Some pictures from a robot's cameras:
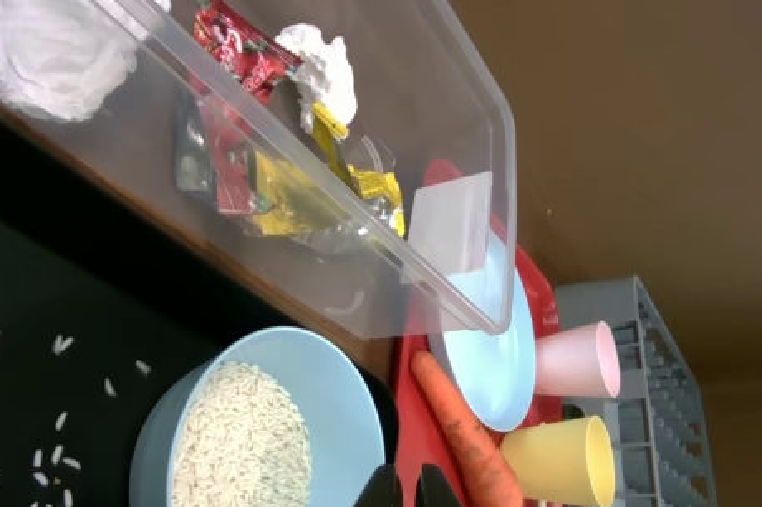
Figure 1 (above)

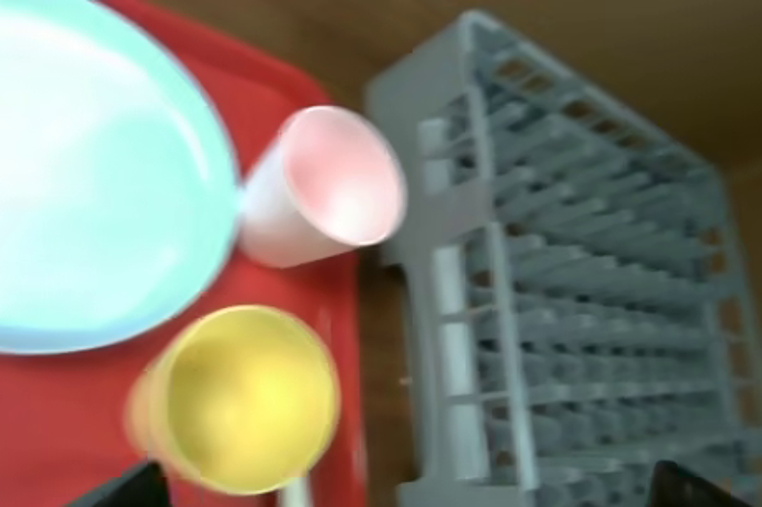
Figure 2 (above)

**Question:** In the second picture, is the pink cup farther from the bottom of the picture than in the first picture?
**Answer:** yes

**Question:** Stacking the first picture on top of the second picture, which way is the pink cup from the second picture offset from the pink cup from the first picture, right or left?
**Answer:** left

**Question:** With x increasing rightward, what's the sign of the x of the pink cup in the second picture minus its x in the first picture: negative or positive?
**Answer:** negative

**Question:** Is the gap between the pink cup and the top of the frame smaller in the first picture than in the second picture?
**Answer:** no

